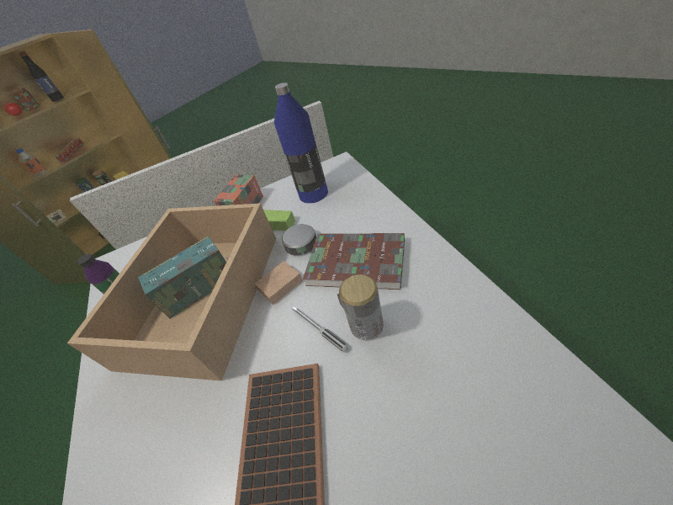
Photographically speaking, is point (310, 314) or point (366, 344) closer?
point (366, 344)

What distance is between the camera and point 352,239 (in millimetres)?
792

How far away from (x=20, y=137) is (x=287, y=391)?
7.315ft

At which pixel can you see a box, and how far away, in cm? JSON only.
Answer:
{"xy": [278, 282], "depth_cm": 74.0}

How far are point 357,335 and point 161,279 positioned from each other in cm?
43.2

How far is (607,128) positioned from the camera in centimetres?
201.2

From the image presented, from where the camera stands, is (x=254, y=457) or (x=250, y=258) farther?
(x=250, y=258)

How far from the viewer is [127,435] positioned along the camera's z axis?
595mm

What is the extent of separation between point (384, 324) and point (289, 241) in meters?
0.310

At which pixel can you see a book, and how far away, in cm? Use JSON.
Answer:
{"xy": [356, 258], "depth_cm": 74.7}

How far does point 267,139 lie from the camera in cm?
117.1

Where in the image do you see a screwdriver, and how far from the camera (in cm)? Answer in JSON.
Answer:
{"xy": [325, 332], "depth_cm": 64.4}

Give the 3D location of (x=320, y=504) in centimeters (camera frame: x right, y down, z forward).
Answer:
(-2.3, 34.7, 46.1)

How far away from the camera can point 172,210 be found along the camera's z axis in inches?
33.53

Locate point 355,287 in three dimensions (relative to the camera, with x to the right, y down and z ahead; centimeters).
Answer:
(3.2, 5.9, 56.9)

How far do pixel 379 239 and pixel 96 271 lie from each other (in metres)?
0.648

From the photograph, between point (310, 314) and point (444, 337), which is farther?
point (310, 314)

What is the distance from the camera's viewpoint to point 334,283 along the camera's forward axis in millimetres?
727

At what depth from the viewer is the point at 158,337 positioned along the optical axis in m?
0.729

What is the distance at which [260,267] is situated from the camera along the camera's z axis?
2.603 ft
